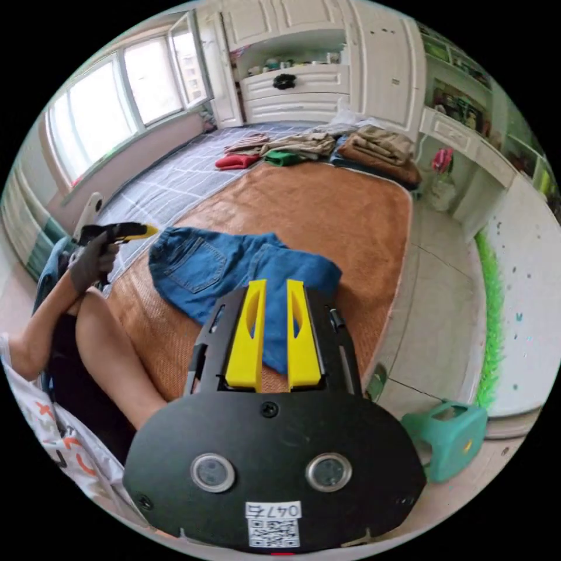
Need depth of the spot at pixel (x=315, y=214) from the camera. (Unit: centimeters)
42.4
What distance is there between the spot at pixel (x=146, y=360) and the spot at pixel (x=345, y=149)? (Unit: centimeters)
90.6
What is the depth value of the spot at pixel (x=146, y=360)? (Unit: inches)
9.9
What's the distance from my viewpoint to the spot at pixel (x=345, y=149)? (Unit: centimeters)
49.0
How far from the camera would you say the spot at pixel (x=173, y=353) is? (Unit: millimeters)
257
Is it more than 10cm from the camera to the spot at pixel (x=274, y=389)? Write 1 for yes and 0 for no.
1
